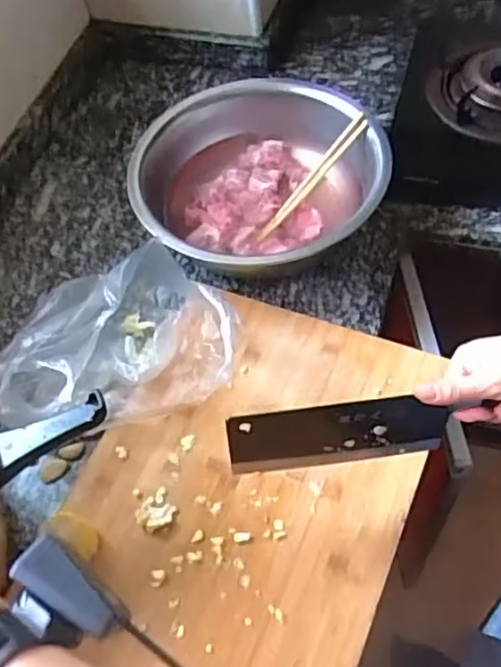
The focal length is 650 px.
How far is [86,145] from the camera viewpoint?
0.957m

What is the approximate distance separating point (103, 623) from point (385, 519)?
13.09 inches

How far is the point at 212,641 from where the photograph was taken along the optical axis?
56.8cm

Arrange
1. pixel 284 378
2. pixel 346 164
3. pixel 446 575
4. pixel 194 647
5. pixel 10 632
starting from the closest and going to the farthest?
pixel 10 632 → pixel 194 647 → pixel 284 378 → pixel 346 164 → pixel 446 575

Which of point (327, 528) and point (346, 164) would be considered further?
point (346, 164)

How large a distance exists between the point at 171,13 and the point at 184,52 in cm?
5.7

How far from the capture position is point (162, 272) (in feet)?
2.399

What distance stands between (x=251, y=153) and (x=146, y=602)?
58.5 centimetres

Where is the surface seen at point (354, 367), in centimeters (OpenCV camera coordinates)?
(11.5, 3.8, 71.2)

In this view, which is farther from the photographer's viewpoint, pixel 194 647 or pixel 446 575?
pixel 446 575

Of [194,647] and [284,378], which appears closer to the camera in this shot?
[194,647]

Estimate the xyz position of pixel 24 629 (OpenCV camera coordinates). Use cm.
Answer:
(-12.3, 16.1, 35.3)

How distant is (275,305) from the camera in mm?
794

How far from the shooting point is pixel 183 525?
0.631 meters

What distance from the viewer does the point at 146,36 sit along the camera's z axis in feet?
3.327

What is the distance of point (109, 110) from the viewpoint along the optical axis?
0.995 metres

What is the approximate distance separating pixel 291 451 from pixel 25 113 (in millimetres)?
639

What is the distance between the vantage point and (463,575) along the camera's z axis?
1237 mm

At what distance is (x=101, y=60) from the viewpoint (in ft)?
3.347

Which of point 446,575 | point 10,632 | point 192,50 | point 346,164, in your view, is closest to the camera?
point 10,632

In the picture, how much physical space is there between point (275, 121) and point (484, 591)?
3.126ft

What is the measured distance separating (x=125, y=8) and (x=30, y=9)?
156mm

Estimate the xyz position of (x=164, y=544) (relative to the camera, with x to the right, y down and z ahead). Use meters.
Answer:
(-0.082, 0.204, 0.623)
